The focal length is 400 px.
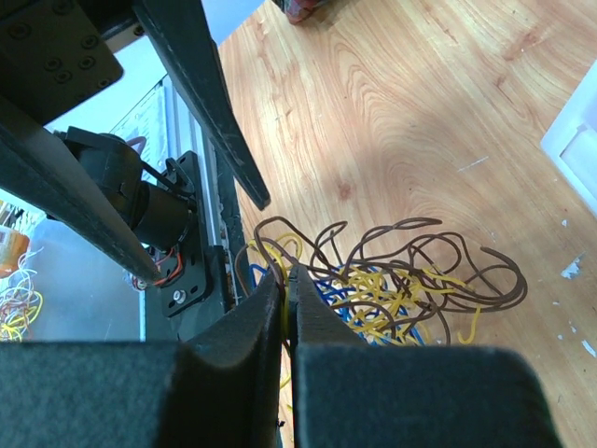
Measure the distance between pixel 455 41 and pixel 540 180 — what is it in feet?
0.476

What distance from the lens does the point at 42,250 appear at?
70.9cm

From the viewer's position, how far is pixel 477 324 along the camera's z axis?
0.794ft

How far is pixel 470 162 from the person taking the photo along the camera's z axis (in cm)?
27.9

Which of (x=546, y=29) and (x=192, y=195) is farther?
(x=192, y=195)

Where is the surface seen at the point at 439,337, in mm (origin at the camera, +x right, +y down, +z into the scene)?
(90, 72, 252)

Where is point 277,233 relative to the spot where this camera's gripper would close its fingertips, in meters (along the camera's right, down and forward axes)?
(-0.016, -0.010, 0.224)

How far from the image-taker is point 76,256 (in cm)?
61.7

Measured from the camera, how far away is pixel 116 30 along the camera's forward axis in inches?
5.67

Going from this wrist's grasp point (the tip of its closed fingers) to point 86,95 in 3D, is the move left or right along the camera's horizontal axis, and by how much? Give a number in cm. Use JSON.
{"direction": "left", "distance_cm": 8.0}

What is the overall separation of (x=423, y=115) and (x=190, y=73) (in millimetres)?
239

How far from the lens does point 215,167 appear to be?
0.503m

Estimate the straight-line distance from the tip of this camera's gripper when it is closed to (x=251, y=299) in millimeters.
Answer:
42

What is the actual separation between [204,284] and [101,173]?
13.9 cm

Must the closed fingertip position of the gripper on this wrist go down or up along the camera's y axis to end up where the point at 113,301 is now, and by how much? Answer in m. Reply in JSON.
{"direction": "down", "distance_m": 0.078}

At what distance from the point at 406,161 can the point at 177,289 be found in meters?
0.265

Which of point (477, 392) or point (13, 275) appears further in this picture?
point (13, 275)

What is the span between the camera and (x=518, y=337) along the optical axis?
0.742 ft

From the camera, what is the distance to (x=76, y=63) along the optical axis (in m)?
0.144

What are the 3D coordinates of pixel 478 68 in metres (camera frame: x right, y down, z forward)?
(0.137, -0.118, 0.300)

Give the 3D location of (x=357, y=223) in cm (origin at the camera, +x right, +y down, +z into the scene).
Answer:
(4.8, 0.0, 32.2)

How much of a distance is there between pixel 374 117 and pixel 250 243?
0.537 ft

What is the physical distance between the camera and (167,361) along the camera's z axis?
0.033m

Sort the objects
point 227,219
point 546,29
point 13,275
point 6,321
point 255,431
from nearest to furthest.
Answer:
point 255,431
point 546,29
point 227,219
point 6,321
point 13,275

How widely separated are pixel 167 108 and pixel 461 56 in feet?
1.435

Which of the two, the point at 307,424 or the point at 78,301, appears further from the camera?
the point at 78,301

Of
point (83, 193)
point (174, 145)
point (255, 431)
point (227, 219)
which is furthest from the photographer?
point (174, 145)
